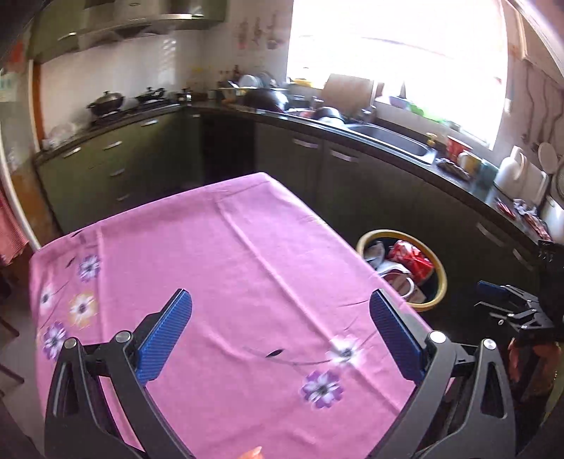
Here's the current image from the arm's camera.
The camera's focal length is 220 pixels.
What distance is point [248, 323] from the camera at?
25.2 cm
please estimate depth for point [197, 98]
164.7 cm
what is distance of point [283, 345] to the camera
23.3 cm
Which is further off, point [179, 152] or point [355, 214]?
point [179, 152]
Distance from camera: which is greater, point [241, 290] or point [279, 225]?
point [279, 225]
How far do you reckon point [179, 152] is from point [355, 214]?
150.2 cm
